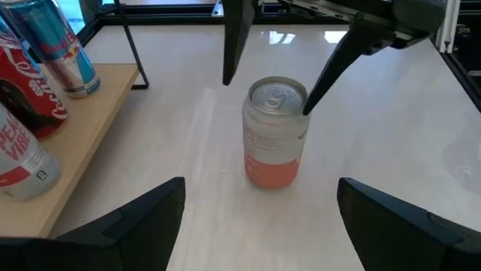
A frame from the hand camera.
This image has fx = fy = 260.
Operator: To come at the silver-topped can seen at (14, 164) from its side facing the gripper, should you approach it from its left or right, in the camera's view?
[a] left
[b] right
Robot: b
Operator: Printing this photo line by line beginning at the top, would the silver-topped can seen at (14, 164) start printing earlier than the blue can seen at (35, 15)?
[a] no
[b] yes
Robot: a
